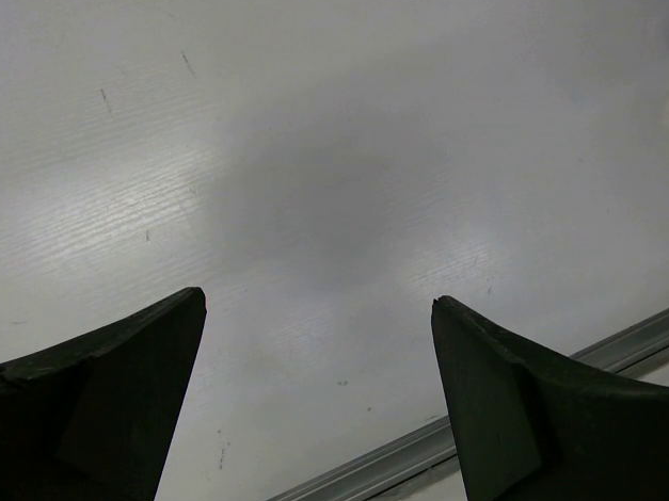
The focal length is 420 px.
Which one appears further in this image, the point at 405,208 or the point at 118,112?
the point at 405,208

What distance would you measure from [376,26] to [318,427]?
35.2 centimetres

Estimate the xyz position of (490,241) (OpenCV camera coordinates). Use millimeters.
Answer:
(145, -8, 391)

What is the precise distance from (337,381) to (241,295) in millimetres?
120

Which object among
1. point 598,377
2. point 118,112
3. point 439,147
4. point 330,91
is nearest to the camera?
point 598,377

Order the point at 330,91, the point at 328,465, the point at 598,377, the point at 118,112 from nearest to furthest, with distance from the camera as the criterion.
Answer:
the point at 598,377, the point at 118,112, the point at 330,91, the point at 328,465

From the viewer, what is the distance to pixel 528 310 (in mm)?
417

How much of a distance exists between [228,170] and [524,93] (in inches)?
10.43

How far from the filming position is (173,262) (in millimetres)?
330

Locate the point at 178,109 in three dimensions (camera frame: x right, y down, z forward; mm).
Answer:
(-115, -105, 309)

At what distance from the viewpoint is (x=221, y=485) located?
37.9 centimetres

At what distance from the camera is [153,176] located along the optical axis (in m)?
0.32

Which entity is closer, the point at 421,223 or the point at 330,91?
the point at 330,91

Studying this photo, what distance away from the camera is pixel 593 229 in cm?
41.5

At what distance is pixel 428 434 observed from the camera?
42.0 centimetres

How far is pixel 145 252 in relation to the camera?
1.064 feet

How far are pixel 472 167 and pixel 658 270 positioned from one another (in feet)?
0.83

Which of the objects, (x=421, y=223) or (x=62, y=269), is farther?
(x=421, y=223)

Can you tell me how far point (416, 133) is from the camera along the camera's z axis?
13.95 inches

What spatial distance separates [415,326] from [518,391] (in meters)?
0.32

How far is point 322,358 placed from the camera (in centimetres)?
37.6

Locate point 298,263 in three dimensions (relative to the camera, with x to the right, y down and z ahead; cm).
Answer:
(-3.0, 1.1, 35.3)

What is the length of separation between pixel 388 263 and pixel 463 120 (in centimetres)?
13.9
